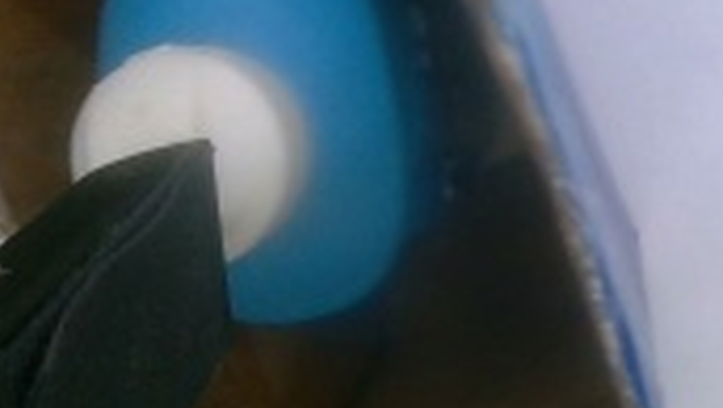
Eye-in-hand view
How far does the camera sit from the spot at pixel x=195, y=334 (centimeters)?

9.6 cm

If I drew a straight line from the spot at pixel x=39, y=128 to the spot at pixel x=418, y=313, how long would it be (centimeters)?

15.8 cm

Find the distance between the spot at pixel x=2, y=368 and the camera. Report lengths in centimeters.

6.7 cm

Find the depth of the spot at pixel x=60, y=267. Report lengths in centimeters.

7.6 cm

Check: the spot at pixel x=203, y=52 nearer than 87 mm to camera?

No

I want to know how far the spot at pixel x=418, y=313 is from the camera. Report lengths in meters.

0.320 m

